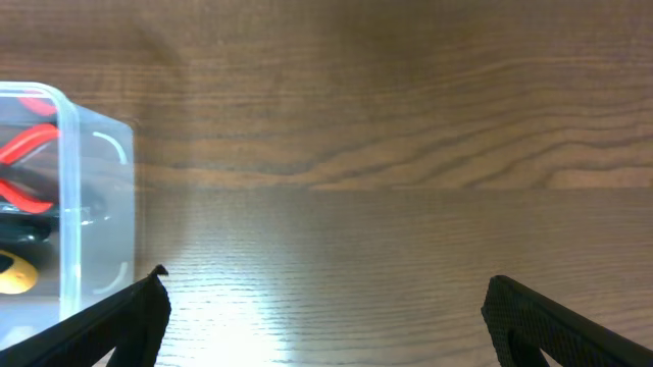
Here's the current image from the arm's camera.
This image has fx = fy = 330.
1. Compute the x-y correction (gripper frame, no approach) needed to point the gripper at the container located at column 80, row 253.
left 0.154m; down 0.056m
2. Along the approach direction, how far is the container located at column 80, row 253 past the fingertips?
0.097m
